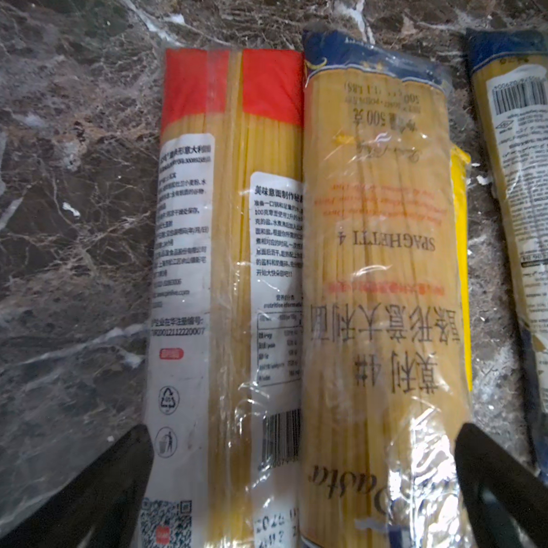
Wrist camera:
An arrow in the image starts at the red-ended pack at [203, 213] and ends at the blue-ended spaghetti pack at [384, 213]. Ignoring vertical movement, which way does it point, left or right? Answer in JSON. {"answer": "right"}
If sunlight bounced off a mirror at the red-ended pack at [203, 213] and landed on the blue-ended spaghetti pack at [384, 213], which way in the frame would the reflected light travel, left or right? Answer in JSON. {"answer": "right"}
